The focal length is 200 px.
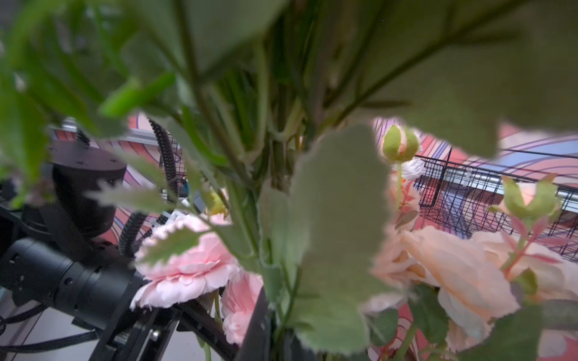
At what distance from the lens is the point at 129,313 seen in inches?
5.51

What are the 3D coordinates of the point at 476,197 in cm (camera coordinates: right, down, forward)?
(41.2, 3.4, 41.7)

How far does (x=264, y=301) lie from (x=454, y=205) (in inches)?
21.54

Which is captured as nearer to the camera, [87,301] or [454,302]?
[454,302]

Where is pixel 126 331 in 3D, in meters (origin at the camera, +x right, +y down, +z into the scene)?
(-0.103, 0.098, 0.138)

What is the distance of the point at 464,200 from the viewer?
0.435 m

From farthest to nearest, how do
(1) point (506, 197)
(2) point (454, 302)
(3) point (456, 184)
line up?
1. (3) point (456, 184)
2. (1) point (506, 197)
3. (2) point (454, 302)

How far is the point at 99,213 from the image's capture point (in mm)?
165

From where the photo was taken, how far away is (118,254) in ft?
0.583

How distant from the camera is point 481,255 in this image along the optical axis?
0.121m

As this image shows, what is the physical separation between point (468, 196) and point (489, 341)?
433mm

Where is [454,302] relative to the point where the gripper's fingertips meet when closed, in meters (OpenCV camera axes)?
(0.103, 0.016, 0.022)

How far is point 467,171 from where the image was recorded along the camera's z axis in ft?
1.318

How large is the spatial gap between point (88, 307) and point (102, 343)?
4.0 centimetres

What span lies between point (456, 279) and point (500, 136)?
10.9cm

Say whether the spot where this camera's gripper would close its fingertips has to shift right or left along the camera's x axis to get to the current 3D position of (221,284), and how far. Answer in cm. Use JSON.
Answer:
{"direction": "left", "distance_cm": 3.7}

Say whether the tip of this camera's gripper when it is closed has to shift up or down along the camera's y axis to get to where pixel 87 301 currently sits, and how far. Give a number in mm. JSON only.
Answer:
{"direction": "down", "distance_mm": 38}

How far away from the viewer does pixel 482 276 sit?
11.4 cm

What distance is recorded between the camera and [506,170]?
0.390 m

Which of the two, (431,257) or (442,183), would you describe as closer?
(431,257)

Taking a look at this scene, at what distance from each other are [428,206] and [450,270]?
0.453m

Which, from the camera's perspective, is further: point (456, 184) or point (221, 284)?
point (456, 184)

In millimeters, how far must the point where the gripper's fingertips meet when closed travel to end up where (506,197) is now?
185

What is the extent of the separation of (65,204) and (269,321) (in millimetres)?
174

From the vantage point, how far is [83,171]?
145 mm

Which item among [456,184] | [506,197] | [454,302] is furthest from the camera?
[456,184]

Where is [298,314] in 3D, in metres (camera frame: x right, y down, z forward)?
(0.007, 0.039, 0.062)
